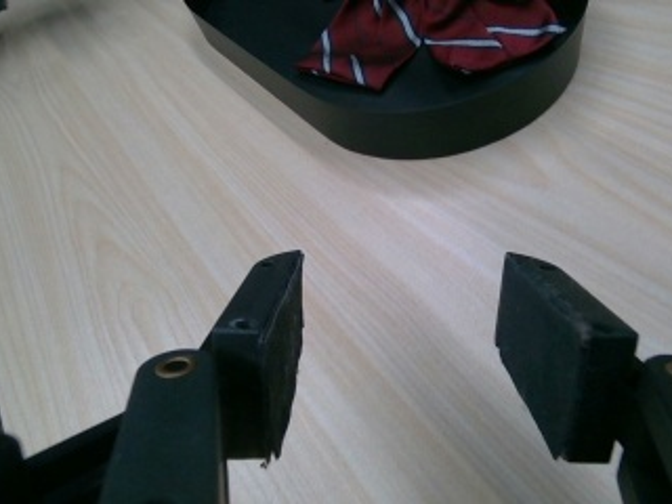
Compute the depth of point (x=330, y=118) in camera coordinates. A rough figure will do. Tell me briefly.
In camera coordinates, point (x=330, y=118) has a depth of 0.22 m.
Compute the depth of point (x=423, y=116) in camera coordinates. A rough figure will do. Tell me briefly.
In camera coordinates, point (x=423, y=116) has a depth of 0.19 m.
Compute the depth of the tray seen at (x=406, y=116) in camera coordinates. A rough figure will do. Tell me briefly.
In camera coordinates, the tray seen at (x=406, y=116) has a depth of 0.19 m.
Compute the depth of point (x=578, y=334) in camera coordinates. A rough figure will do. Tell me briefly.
In camera coordinates, point (x=578, y=334) has a depth of 0.07 m.
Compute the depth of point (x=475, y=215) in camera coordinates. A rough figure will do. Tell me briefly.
In camera coordinates, point (x=475, y=215) has a depth of 0.19 m.
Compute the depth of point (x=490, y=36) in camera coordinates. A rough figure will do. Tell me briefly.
In camera coordinates, point (x=490, y=36) has a depth of 0.23 m.
